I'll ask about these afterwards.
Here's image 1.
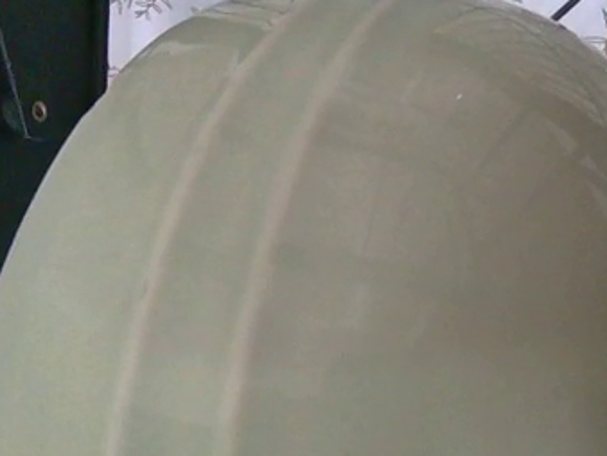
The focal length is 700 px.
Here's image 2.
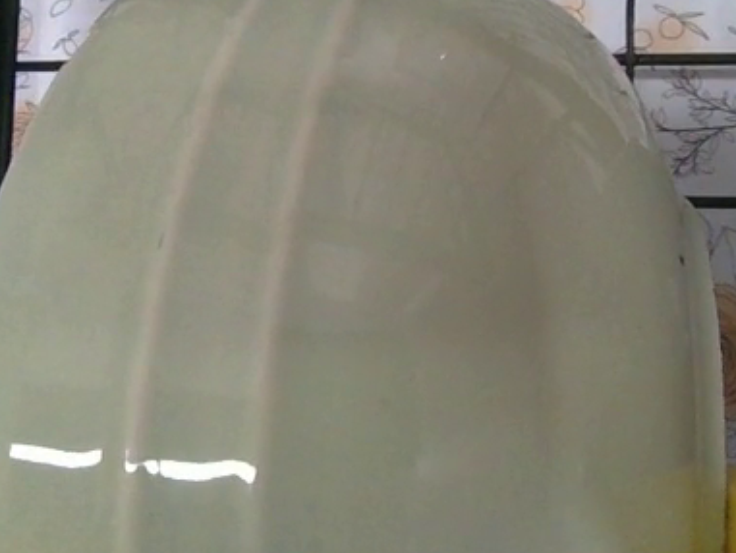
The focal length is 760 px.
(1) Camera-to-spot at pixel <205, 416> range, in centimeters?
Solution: 6.1 cm.
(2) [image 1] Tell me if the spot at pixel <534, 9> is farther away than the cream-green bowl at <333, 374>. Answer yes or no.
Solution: Yes.
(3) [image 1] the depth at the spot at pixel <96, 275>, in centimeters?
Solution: 6.5 cm.
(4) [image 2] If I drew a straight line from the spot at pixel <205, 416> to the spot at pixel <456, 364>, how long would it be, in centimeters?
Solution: 2.1 cm.
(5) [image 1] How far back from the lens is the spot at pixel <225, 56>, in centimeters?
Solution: 7.8 cm.
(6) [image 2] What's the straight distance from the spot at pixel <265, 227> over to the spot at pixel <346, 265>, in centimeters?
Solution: 0.8 cm.
